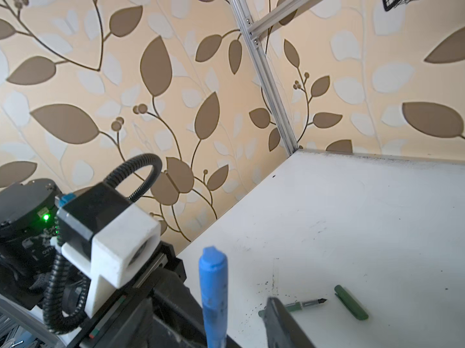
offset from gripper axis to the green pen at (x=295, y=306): right: 155 millimeters, down: 262 millimeters
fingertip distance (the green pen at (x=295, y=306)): 358 millimeters
